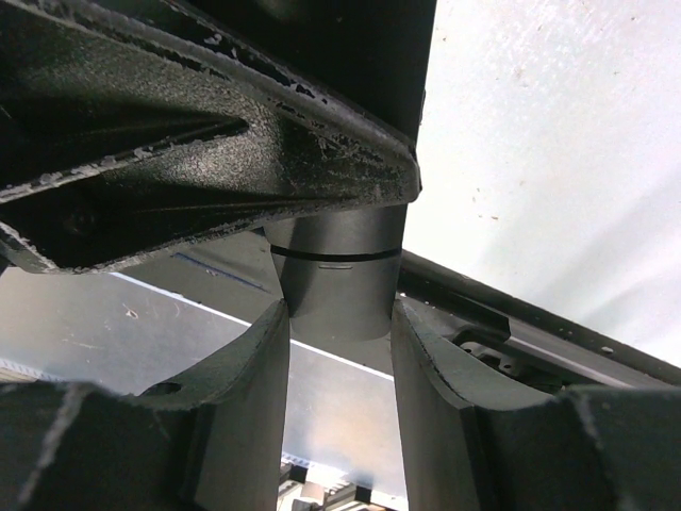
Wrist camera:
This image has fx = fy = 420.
Q: How far is the surface at x=636, y=378 from me, looking through this camera?
A: 36.2 centimeters
Q: What's the range from the camera to the surface at x=299, y=287?
A: 13.2 centimeters
Q: Which one is closer up, the surface at x=69, y=184 or the surface at x=529, y=166?
A: the surface at x=69, y=184
Q: Depth reading at the surface at x=311, y=151?
A: 7.9 centimeters
Q: Can you estimate how far the surface at x=299, y=287 is from the surface at x=57, y=31?
A: 8.6 centimeters
